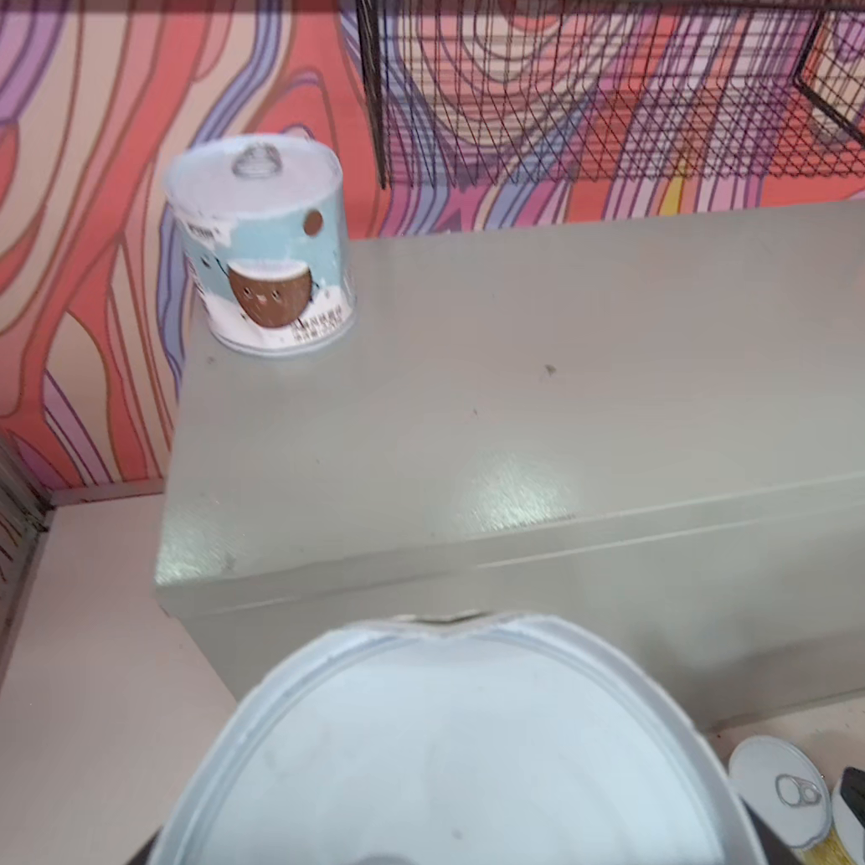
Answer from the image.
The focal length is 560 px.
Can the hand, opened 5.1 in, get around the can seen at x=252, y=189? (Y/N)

Y

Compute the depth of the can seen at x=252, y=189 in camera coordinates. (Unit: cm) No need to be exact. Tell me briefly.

The camera is separated from the can seen at x=252, y=189 by 23 cm.

